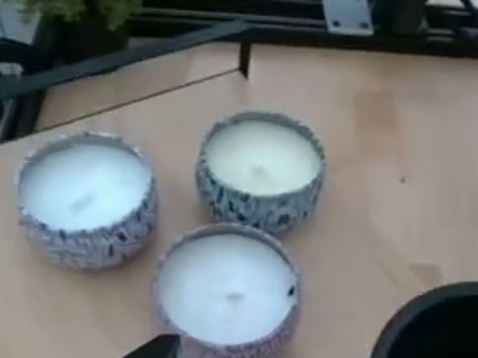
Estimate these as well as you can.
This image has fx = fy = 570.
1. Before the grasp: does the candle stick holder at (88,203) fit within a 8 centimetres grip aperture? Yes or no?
Yes
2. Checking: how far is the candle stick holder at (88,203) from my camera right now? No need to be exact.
The camera is 10 inches from the candle stick holder at (88,203).
